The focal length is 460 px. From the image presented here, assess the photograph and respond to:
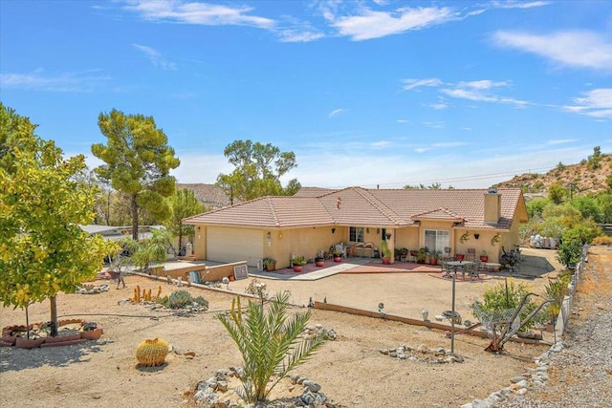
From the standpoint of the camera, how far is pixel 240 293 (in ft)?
62.2

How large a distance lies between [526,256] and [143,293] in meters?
26.4

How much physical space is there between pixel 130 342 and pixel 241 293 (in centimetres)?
680

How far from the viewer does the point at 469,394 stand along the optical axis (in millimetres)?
9031

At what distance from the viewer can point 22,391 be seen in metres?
9.13

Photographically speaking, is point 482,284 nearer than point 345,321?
No

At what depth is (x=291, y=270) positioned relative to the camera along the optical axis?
26.2 meters

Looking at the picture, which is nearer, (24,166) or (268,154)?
(24,166)

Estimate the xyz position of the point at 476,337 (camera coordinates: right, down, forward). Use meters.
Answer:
(4.91, 3.85, 13.23)

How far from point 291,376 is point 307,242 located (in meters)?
19.2

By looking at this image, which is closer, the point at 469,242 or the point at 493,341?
the point at 493,341

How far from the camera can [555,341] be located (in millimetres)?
12547

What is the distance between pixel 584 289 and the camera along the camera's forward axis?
2045 centimetres

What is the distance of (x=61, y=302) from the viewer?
17516 mm

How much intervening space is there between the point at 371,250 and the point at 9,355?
22.9 metres

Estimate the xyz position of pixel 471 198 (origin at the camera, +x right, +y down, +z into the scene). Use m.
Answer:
(11.30, -0.39, 31.34)

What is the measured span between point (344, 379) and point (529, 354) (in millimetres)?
5342

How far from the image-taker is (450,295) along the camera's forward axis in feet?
65.8

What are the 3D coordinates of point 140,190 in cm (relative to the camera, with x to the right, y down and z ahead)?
(-1154, -93, 3200)

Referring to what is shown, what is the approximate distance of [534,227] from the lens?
135 feet

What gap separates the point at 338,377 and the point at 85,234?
835 cm

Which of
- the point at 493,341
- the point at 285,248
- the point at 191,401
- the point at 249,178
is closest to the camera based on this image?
the point at 191,401

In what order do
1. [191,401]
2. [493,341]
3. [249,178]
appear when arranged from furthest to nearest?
[249,178] > [493,341] > [191,401]
